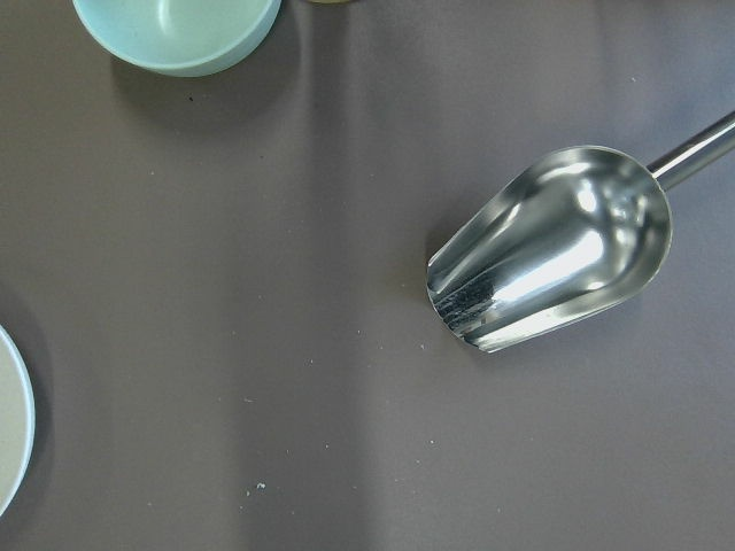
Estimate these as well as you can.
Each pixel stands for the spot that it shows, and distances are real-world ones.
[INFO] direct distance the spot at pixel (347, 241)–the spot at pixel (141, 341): 0.16 meters.
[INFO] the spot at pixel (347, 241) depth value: 0.36 meters.
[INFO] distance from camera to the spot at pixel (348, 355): 0.36 meters.
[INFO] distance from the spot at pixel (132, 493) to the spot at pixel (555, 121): 0.38 meters.
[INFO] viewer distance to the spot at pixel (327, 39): 0.36 meters.
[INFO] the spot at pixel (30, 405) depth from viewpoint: 0.35 meters.
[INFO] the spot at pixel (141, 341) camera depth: 0.37 meters.
